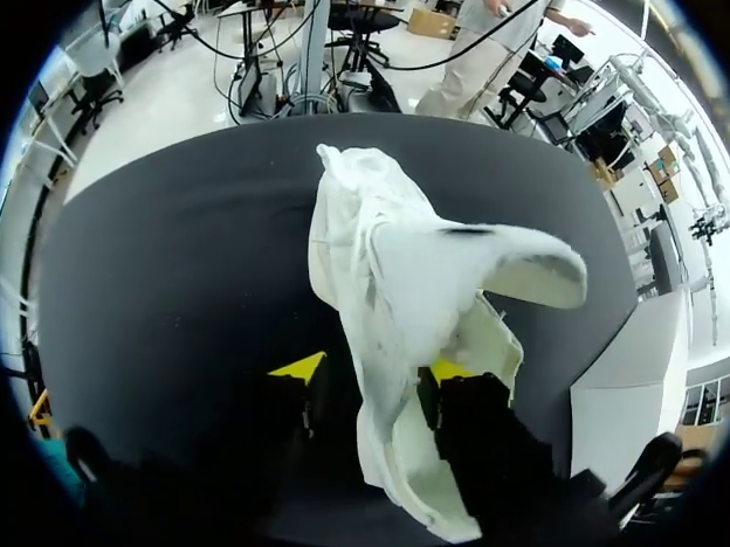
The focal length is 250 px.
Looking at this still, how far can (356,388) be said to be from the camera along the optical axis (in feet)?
0.579

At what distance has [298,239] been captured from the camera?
202 millimetres

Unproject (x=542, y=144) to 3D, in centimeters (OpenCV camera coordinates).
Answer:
(34.5, -25.1, 33.8)

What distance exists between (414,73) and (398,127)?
195.6 centimetres

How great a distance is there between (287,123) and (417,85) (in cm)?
179.0

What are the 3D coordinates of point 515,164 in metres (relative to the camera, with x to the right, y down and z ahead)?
(0.223, -0.162, 0.290)

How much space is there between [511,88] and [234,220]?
2335mm

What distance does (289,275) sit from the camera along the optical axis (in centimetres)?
19.3

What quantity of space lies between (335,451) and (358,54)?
134.5cm

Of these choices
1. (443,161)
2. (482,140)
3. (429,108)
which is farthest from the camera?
(429,108)

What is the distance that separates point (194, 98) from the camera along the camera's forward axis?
1180mm

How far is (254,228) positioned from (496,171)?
29.8cm

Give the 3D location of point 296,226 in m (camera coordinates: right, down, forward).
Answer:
(-0.059, -0.041, 0.205)

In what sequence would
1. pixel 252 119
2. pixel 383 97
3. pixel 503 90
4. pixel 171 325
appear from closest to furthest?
pixel 171 325
pixel 252 119
pixel 383 97
pixel 503 90

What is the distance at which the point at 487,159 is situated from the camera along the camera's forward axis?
277mm

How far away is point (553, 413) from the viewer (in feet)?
0.634

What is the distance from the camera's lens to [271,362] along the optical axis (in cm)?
17.2

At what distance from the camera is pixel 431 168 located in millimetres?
251

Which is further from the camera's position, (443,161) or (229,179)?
(443,161)

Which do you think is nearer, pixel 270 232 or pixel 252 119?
pixel 270 232

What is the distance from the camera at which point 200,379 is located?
0.156 m

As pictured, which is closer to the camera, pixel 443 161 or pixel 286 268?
pixel 286 268

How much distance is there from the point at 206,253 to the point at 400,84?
1.880 metres
